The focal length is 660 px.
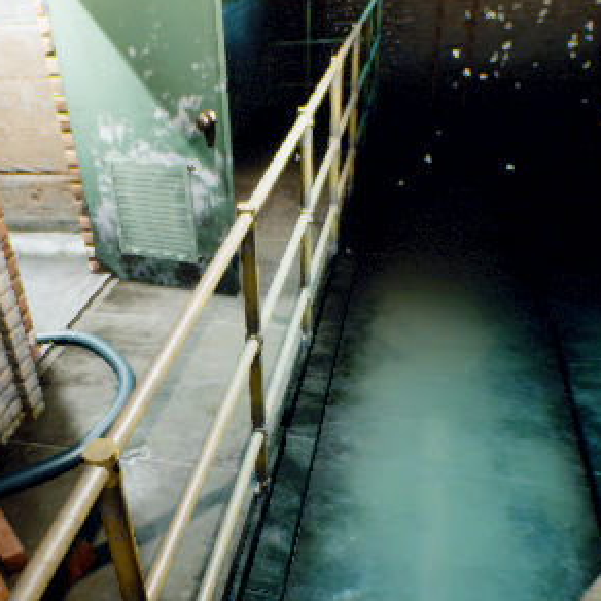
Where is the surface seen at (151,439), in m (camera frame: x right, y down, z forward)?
(-0.73, 0.68, 3.09)

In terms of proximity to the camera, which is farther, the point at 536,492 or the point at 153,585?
the point at 536,492

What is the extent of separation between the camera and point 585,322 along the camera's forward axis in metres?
5.65

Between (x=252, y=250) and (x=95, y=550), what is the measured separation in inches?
53.5

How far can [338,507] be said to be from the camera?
4.02 meters

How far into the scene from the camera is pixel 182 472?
2894mm

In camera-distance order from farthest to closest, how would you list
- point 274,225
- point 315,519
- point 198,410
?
point 274,225 > point 315,519 > point 198,410

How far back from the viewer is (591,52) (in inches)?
387

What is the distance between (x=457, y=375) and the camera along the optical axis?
5.25m

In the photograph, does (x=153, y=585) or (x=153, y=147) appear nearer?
(x=153, y=585)

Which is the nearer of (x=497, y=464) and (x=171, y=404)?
(x=171, y=404)

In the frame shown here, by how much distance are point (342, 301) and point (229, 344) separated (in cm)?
234

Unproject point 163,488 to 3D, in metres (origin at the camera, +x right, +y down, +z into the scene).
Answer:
(-0.61, 0.84, 2.80)

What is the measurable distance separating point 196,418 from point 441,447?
77.9 inches

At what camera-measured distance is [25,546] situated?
2492 millimetres

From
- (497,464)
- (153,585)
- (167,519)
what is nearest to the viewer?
(153,585)

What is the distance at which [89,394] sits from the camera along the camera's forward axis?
3.41 m

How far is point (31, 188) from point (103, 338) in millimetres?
1572

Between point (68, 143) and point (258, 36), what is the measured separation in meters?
4.70

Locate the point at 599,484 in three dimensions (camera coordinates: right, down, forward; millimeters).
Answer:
(1721, 1105, 4073)

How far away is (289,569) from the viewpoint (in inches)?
140

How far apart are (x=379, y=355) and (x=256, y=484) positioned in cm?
280

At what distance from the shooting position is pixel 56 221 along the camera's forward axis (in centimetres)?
485
